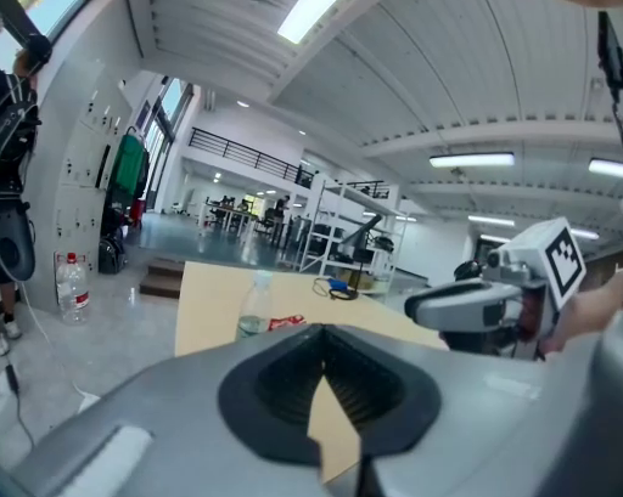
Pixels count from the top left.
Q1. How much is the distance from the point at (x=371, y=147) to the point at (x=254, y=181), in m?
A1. 3.54 m

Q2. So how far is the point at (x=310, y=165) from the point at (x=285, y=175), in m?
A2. 0.84 m

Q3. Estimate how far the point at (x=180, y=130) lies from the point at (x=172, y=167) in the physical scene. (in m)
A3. 1.11 m

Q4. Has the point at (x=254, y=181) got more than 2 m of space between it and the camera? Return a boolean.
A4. True

